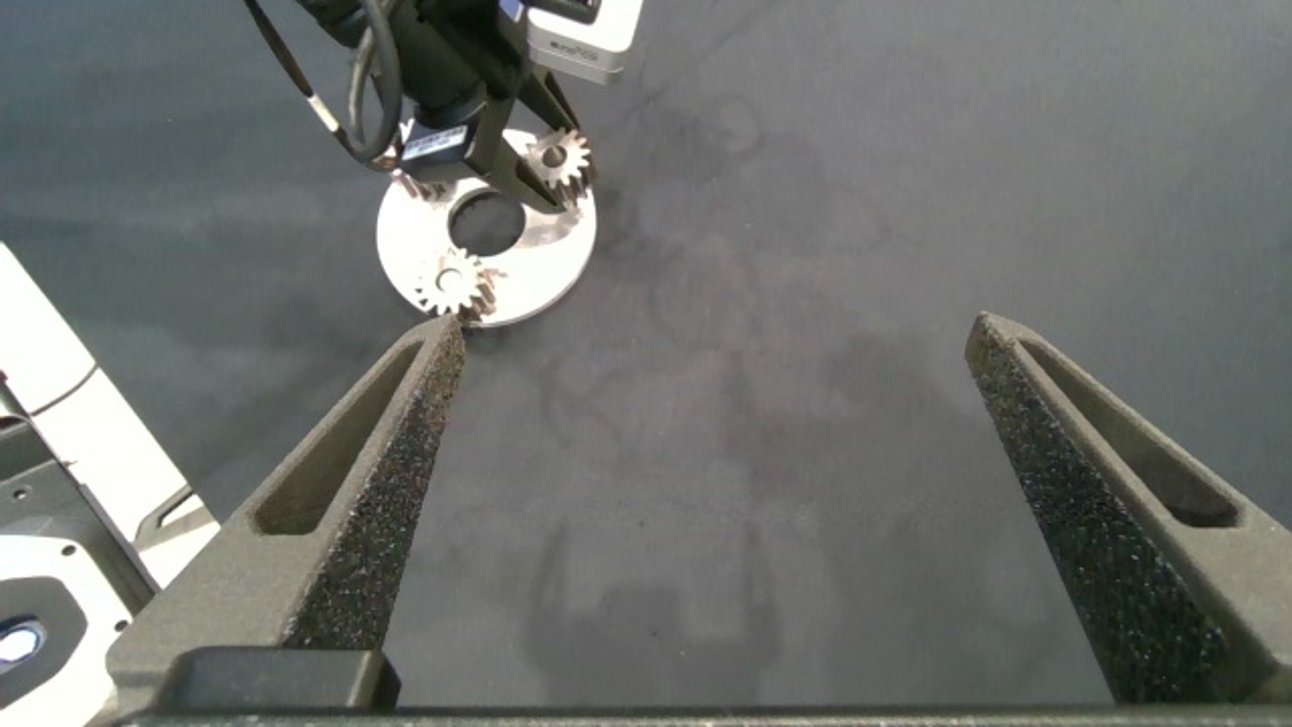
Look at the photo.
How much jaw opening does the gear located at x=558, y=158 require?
About 3.7 cm
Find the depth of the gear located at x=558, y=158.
About 39.1 cm
